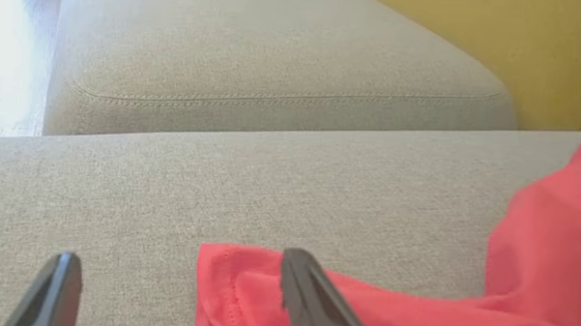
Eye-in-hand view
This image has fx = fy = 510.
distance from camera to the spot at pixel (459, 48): 0.844 m
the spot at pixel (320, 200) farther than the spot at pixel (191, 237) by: 0.052 m
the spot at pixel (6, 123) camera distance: 1.114 m
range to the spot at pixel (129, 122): 0.507 m
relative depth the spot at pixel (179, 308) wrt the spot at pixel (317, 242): -0.056 m
